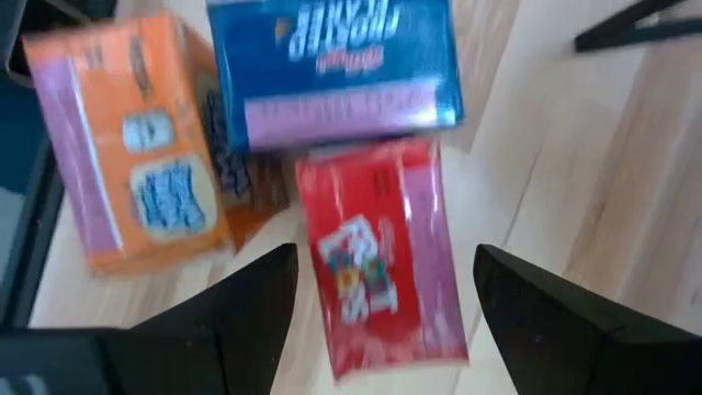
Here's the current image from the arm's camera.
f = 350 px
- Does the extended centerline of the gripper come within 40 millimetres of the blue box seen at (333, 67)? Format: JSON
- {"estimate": false}
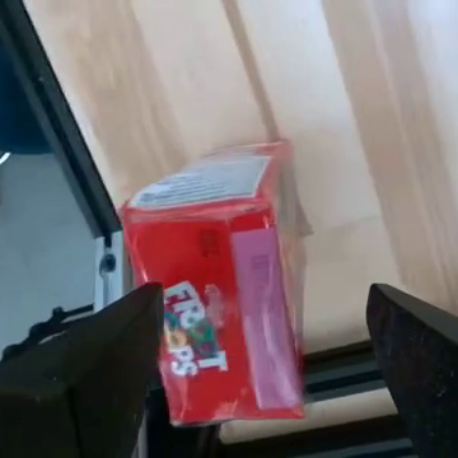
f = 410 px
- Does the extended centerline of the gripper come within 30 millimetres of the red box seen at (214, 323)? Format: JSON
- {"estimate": true}
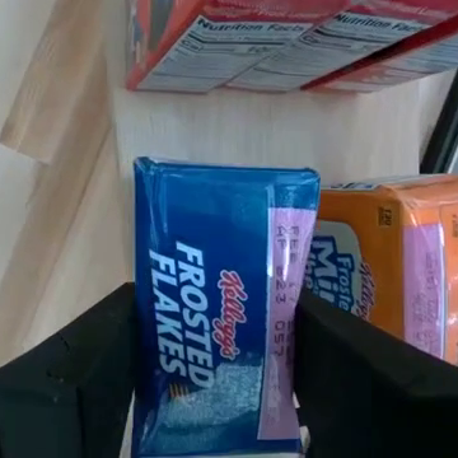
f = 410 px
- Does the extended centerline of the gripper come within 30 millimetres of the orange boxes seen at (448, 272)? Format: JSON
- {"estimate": false}
